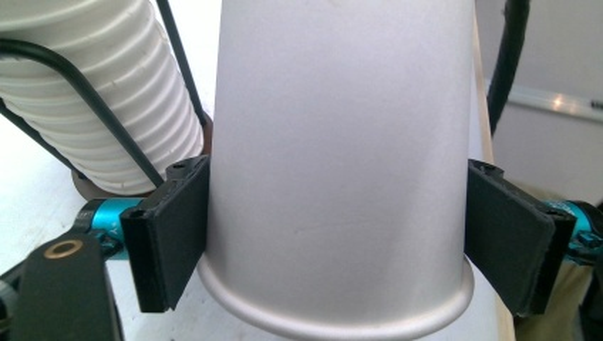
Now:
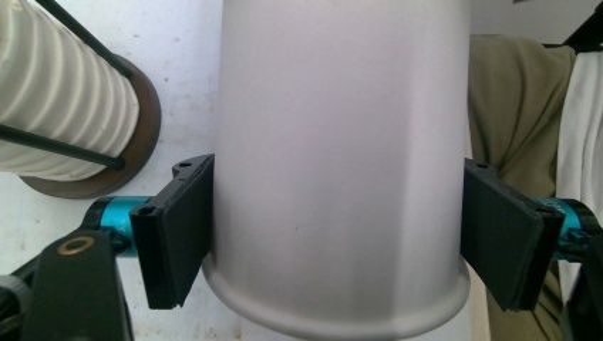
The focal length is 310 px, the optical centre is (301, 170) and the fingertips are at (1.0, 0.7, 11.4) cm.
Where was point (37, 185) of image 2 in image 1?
[85, 190]
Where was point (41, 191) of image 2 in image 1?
[85, 196]
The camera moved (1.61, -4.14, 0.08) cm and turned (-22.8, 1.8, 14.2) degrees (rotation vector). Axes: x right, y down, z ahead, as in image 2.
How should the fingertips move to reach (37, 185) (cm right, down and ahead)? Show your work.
Match in image 1: (85, 190)
Lens distortion: small
With the camera's turn undone = (85, 190) rotated by (22.8, -1.8, -14.2) degrees = (62, 121)
Parallax in y = 121 - 185 = -64 px
Pixels from centre = 121 - 170 = -49 px
Depth = (focal length · move down - pixels from centre · move ahead) / parallax = (310 · (-4.14) - (-49) · 0.08) / (-64) = (-1283.4 - (-3.92)) / (-64) = -1279.48 / (-64) = 20.0 cm
Right of the camera ≈ -17.3 cm
Down from the camera ≈ 1.0 cm
From the fingertips = (right, down, depth) - fingertips = (-17.3, 1.0, 20.0) - (1.0, 0.7, 11.4) = (-18.3, 0.3, 8.6) cm
Is that point where the fingertips would close? no
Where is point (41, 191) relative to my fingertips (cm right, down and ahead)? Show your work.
Match in image 1: (85, 196)
Lens distortion: small
With the camera's turn undone = (85, 196) rotated by (22.8, -1.8, -14.2) degrees = (65, 127)
Parallax in y = 127 - 191 = -64 px
Pixels from centre = 127 - 170 = -43 px
Depth = (focal length · move down - pixels from centre · move ahead) / parallax = (310 · (-4.14) - (-43) · 0.08) / (-64) = (-1283.4 - (-3.44)) / (-64) = -1279.96 / (-64) = 20.0 cm
Right of the camera ≈ -17.0 cm
Down from the camera ≈ 1.4 cm
From the fingertips = (right, down, depth) - fingertips = (-17.0, 1.4, 20.0) - (1.0, 0.7, 11.4) = (-18.0, 0.7, 8.6) cm
Is that point where the fingertips would close? no
